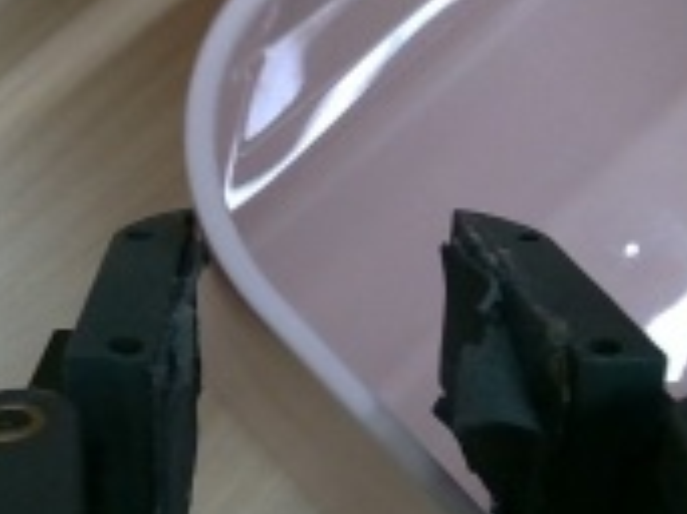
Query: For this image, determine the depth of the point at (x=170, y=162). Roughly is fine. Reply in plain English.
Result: The point at (x=170, y=162) lies at roughly 21 centimeters from the camera.
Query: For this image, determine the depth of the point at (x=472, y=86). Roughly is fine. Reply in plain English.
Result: The point at (x=472, y=86) lies at roughly 24 centimeters from the camera.
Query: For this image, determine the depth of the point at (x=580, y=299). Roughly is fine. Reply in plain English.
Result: The point at (x=580, y=299) lies at roughly 9 centimeters from the camera.
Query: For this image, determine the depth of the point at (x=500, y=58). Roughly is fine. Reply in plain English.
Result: The point at (x=500, y=58) lies at roughly 24 centimeters from the camera.
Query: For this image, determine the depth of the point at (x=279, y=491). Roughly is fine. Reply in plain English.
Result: The point at (x=279, y=491) lies at roughly 20 centimeters from the camera.
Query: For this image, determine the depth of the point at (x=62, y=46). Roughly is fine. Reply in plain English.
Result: The point at (x=62, y=46) lies at roughly 21 centimeters from the camera.
